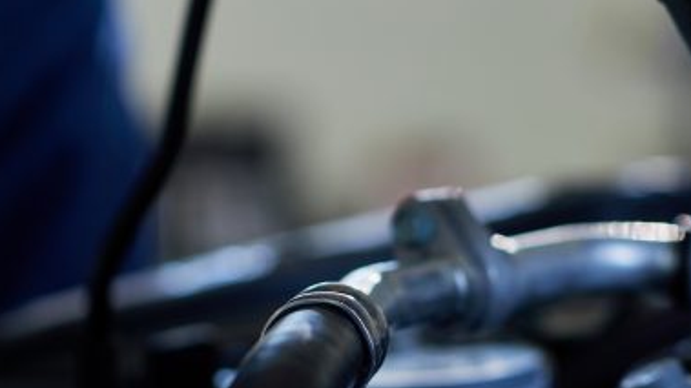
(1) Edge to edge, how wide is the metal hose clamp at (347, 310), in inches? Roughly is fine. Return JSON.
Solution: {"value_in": 1}
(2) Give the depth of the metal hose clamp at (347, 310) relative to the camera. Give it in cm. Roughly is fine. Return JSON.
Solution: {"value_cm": 69}
